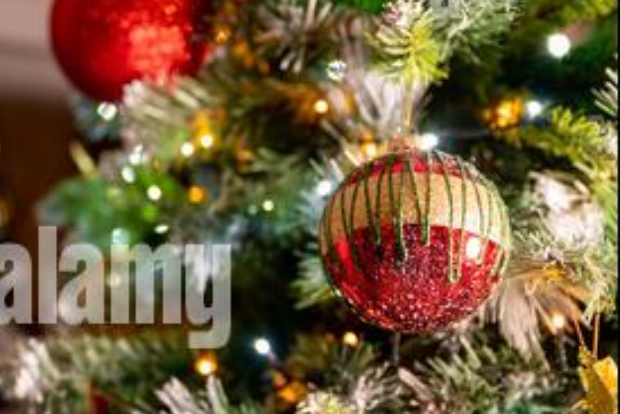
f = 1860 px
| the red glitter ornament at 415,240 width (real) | 3.1 in |
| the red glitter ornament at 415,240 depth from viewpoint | 30.7 in |
